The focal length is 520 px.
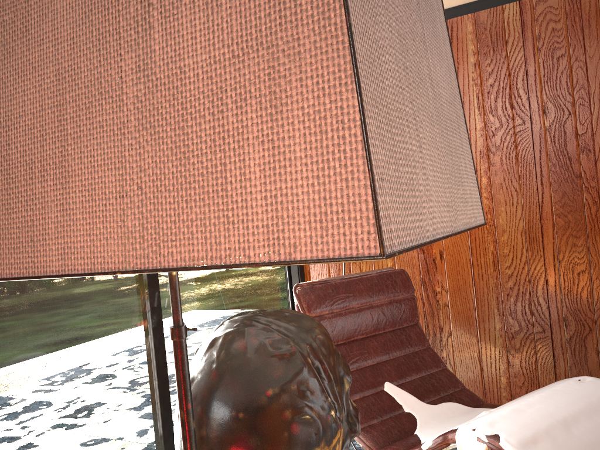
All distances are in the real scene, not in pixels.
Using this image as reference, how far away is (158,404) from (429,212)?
1.68 meters

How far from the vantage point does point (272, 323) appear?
39cm

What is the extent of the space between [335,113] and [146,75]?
0.41 feet

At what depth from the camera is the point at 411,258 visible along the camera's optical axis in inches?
98.6

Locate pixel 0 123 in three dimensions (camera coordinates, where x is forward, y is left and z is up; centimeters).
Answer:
(36, 21, 7)

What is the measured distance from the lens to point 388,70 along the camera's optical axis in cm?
29

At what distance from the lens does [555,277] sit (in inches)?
87.3

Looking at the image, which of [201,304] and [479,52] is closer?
[201,304]

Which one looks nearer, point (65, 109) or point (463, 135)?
point (65, 109)

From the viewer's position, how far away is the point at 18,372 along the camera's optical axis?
1.35 m

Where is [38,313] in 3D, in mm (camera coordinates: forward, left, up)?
(1415, 711, -240)

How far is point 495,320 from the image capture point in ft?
7.68

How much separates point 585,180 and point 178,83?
2242mm

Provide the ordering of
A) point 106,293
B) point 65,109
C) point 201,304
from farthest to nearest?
1. point 201,304
2. point 106,293
3. point 65,109

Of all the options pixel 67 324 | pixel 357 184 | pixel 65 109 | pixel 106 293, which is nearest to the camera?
pixel 357 184

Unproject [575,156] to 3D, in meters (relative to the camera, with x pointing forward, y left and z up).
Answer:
(2.16, -1.15, 0.28)

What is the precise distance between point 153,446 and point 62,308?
60cm

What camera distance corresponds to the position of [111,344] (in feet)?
5.33

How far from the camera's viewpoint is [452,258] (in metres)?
2.41

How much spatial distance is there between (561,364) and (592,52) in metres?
1.31

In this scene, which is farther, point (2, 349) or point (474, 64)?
point (474, 64)

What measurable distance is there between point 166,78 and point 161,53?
0.02m

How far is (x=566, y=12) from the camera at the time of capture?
2.15 m
